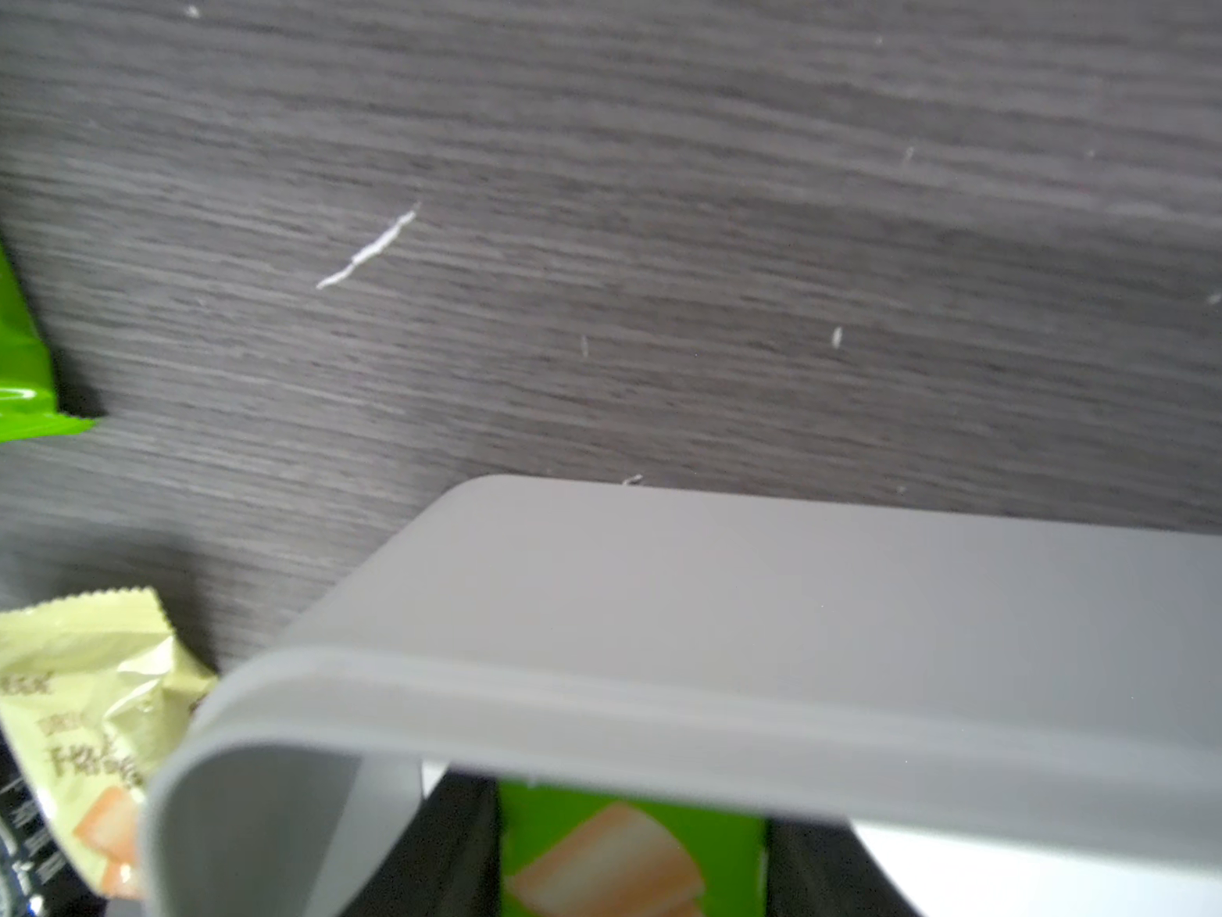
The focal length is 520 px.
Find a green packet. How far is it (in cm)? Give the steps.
Position in the image: (615, 868)
Endpoints: (501, 859), (765, 859)
Size in the image = 765 - 501 = 264 px
Actual size ≈ 3.5 cm
Distance = focal length × actual size / size in the image = 520 × 3.5 / 264 = 6.9 cm
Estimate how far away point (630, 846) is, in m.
0.068
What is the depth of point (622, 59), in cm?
7.9
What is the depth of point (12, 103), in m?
0.092
